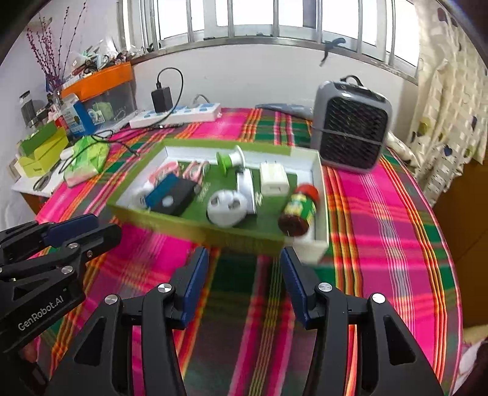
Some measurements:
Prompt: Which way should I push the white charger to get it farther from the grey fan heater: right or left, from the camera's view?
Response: Left

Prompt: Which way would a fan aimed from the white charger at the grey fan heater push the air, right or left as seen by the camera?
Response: Right

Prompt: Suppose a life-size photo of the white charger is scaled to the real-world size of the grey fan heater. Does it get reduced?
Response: No

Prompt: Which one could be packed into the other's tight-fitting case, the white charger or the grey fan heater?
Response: The white charger

